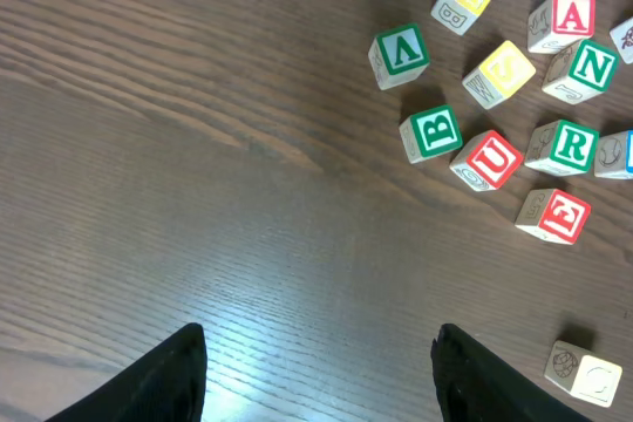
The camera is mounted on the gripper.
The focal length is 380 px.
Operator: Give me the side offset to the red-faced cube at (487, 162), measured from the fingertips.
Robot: 11.5 cm to the right
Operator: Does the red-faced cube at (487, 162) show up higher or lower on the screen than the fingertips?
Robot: higher
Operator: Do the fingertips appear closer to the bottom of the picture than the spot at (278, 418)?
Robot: no
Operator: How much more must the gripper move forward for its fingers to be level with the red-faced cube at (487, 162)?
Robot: about 17.5 cm
